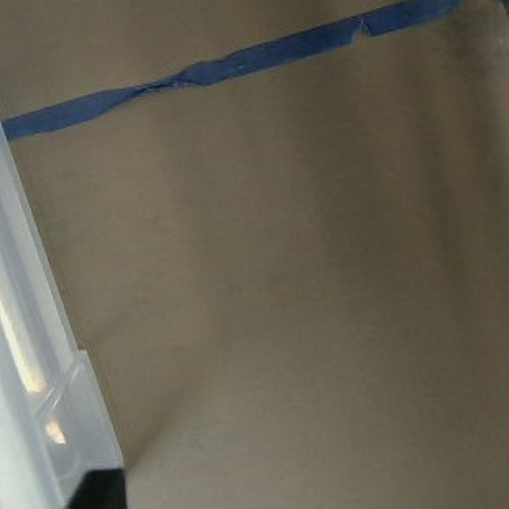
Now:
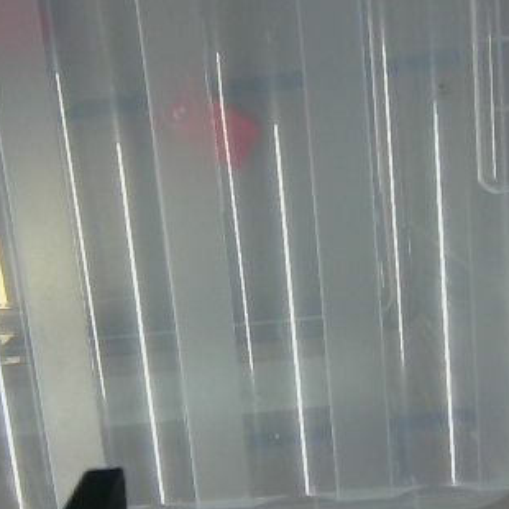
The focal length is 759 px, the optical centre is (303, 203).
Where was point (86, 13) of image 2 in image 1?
out of view
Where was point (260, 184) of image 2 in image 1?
out of view
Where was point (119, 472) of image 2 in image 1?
on the gripper
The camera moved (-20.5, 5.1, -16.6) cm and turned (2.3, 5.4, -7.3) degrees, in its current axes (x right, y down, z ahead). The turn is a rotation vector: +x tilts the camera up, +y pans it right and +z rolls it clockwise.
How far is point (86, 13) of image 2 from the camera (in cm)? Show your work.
Same point in image 1: out of view, so can't triangulate
Estimated depth ≈ 33.2 cm
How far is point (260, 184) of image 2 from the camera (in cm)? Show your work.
Same point in image 1: out of view, so can't triangulate
Estimated depth ≈ 34.1 cm
